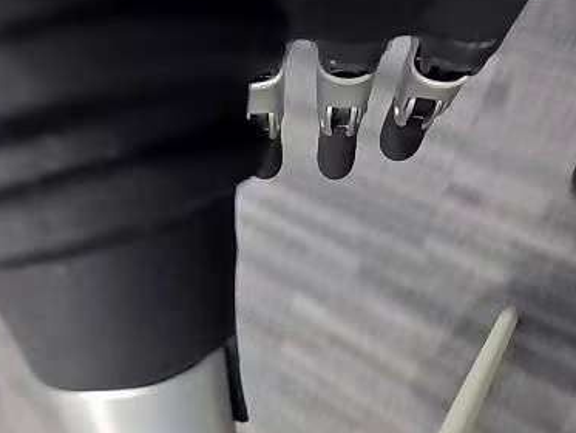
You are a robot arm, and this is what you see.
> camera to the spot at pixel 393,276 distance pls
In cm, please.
74.7 cm
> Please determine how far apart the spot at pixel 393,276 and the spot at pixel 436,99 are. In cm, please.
65.8 cm
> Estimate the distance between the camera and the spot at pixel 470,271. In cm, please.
68.0 cm
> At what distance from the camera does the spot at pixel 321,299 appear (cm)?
83.0 cm
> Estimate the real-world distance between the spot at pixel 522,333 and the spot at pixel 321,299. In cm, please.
32.1 cm
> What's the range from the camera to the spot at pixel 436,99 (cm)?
11.4 cm
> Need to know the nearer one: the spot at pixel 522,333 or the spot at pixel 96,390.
the spot at pixel 96,390
